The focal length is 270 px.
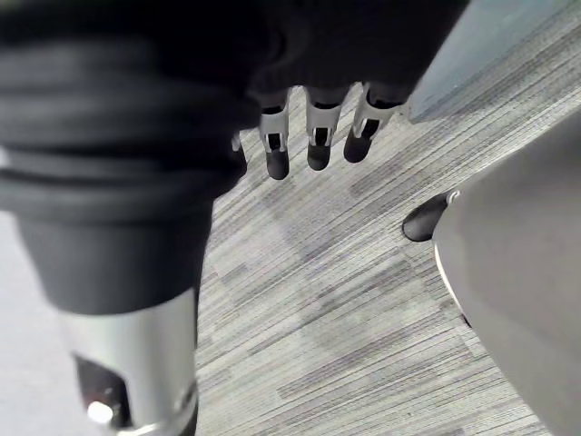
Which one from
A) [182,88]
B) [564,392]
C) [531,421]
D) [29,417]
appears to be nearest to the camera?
[182,88]

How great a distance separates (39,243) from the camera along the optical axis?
0.043 meters

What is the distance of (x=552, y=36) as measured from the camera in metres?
0.449

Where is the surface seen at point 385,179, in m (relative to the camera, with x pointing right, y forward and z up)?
(0.216, 0.574, 0.100)

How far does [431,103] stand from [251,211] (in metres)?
0.459

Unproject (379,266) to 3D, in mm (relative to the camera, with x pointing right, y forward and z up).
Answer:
(209, 591, -86)

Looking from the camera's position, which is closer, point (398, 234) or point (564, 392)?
point (564, 392)

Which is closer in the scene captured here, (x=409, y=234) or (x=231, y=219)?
(x=409, y=234)

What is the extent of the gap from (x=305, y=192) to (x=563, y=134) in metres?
0.522

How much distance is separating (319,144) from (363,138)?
0.093 ft

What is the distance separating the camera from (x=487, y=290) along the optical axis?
163 millimetres

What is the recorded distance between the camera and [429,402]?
0.562 m

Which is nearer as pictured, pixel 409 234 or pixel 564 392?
pixel 564 392

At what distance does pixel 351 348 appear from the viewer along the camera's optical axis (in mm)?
624

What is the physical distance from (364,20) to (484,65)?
2.023 feet

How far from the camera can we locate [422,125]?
1.783ft

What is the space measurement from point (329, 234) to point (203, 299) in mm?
419

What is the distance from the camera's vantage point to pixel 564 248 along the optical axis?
12.1cm

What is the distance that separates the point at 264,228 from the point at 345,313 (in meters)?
0.284

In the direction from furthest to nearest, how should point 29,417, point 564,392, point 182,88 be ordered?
point 29,417 > point 564,392 > point 182,88

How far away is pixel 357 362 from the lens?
620 mm

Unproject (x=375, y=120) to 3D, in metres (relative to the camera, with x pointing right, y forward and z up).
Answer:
(0.039, 0.114, 0.044)

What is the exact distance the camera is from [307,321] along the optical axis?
0.666 m
